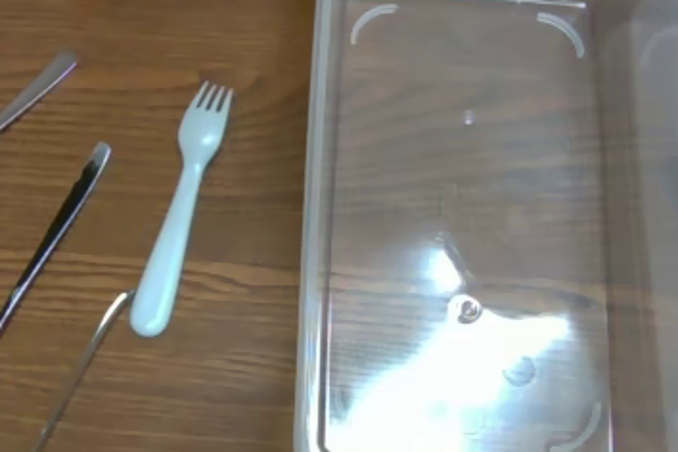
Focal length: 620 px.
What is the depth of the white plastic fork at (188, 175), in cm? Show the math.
Actual size ≈ 15.9 cm
Opposite edges: (142, 336), (214, 85)
Apparent size = √((214 - 142)² + (336 - 85)²) = 261 px
Depth = focal length · actual size / apparent size = 620 · 15.9 / 261 = 37.8 cm
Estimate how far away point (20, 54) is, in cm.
38.3
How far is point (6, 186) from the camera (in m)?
0.363
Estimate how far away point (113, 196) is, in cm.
36.3
